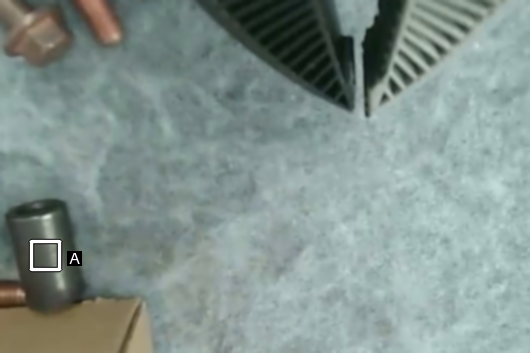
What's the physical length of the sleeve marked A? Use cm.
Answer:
3.6 cm
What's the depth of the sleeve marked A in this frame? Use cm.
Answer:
15.0 cm
